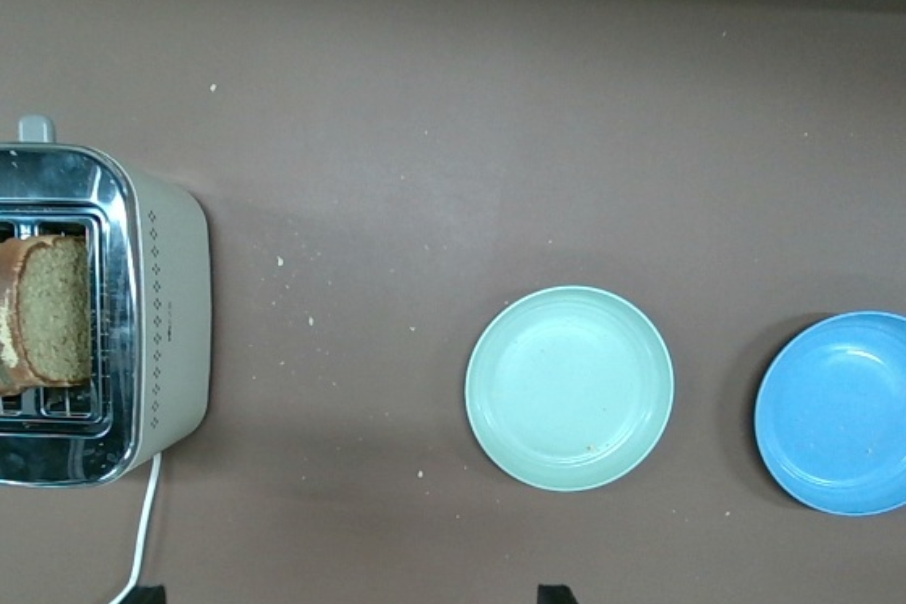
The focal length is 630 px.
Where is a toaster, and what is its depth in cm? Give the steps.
Pixel: (81, 434)
Endpoints: (68, 144), (68, 484)
Apparent size = 484 − 144 = 340 px
Physical size ≈ 24.3 cm
Depth = focal length × physical size ÷ apparent size = 630 × 24.3 ÷ 340 = 45.0 cm
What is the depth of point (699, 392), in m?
0.619
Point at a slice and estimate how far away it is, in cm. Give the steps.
Pixel: (41, 289)
Endpoints: (38, 237), (44, 384)
Apparent size = √((44 − 38)² + (384 − 237)²) = 147 px
Physical size ≈ 10.0 cm
Depth = focal length × physical size ÷ apparent size = 630 × 10.0 ÷ 147 = 42.9 cm
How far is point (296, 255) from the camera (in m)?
0.616
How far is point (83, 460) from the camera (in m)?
0.456
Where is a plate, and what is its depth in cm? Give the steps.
Pixel: (570, 370)
Endpoints: (466, 388), (672, 388)
Apparent size = 672 − 466 = 206 px
Physical size ≈ 19.8 cm
Depth = focal length × physical size ÷ apparent size = 630 × 19.8 ÷ 206 = 60.6 cm
